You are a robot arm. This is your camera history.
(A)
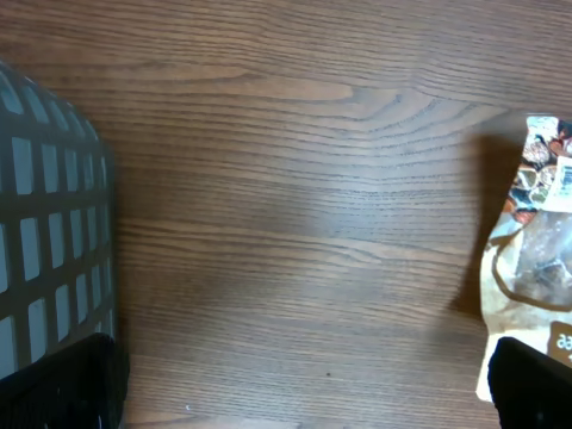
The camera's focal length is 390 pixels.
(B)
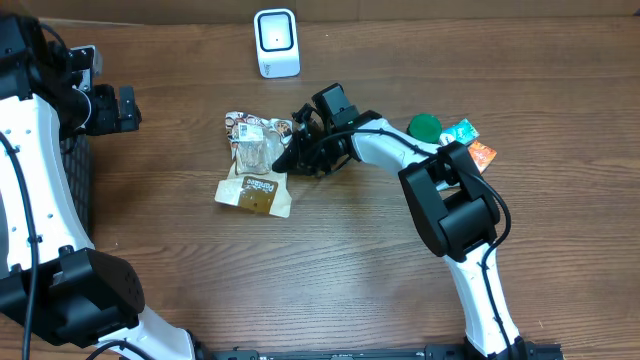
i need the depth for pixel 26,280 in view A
16.9 centimetres
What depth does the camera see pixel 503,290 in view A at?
29.1 centimetres
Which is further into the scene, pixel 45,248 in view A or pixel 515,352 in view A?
pixel 45,248 in view A
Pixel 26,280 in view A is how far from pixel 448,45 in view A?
32.0 centimetres
